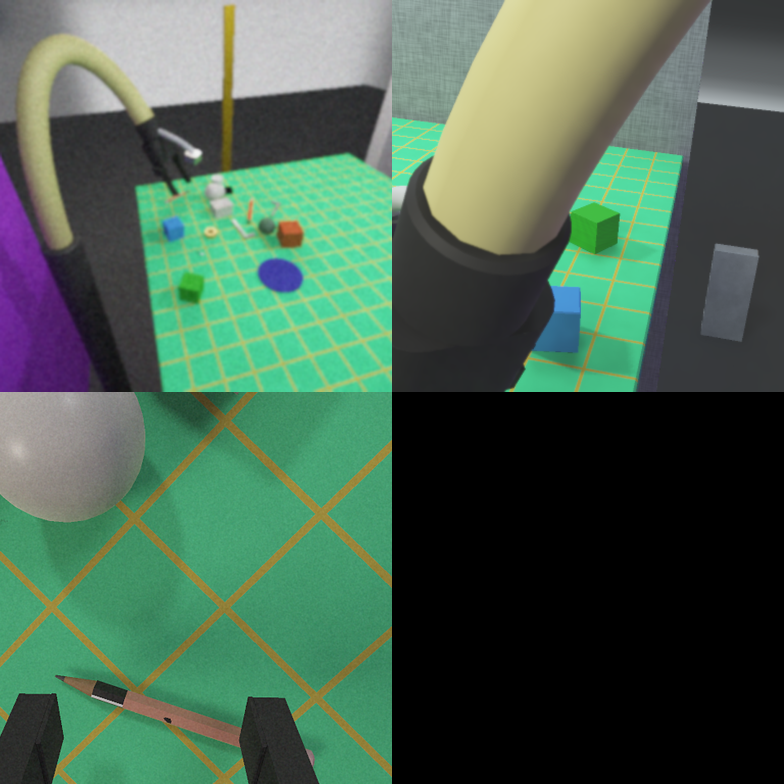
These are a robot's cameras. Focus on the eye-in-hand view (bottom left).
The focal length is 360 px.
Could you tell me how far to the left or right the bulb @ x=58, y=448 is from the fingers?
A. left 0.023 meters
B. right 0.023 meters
A
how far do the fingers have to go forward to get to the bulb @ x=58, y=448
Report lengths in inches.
0.7 inches
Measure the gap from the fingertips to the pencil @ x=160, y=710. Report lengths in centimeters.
2.2 centimeters
